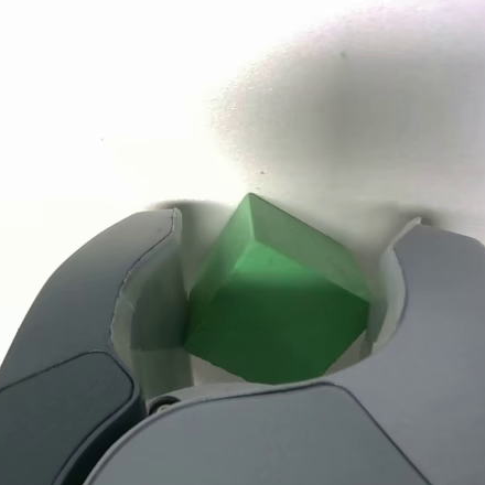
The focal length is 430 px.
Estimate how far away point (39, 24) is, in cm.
12.9
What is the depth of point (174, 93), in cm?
13.2
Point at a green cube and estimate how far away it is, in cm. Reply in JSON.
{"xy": [277, 304], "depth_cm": 11.2}
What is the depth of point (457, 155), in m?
0.127
